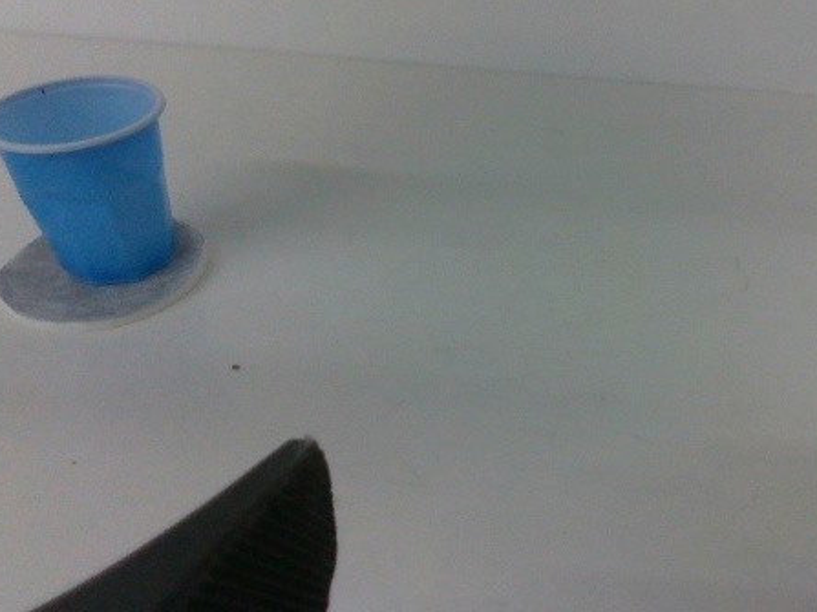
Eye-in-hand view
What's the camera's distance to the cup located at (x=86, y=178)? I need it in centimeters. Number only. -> 33.9
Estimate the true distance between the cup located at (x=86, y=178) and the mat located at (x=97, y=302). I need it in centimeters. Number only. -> 6.0
